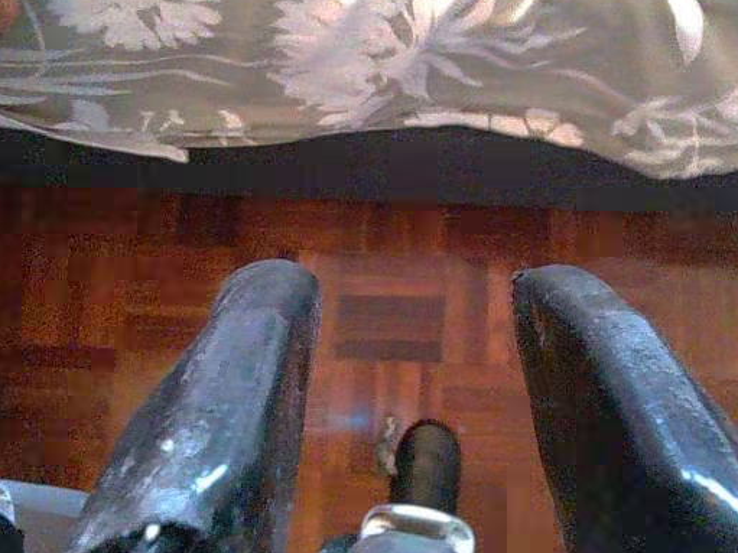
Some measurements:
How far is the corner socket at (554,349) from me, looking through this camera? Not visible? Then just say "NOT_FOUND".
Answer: NOT_FOUND
Give a pixel on the parquet floor, and its distance along the optical axis in centimetres. Not visible? Then just say "NOT_FOUND".
Answer: (407,243), 71.8 centimeters
Where along the depth axis is the spot at (249,23), counting from the camera?
Answer: 35.3 centimeters
